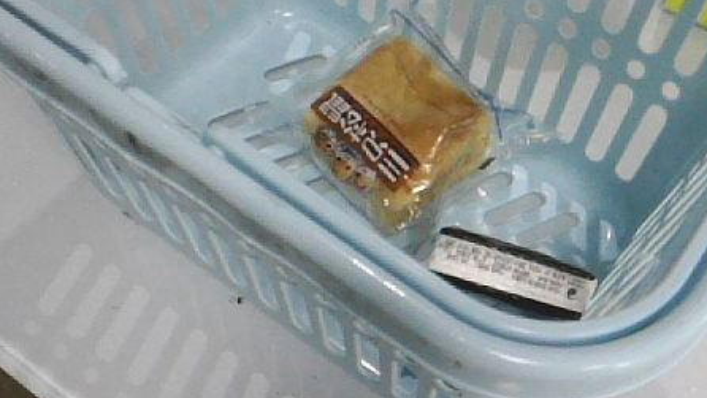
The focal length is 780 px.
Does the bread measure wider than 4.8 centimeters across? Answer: yes
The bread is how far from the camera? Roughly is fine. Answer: around 37 centimeters
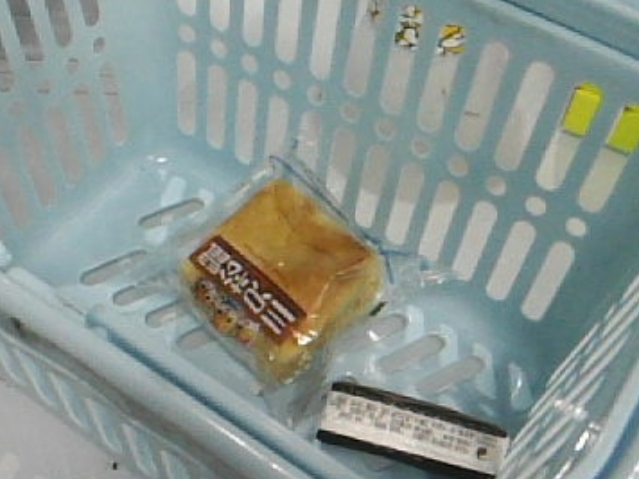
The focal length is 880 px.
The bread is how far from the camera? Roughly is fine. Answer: around 39 centimeters
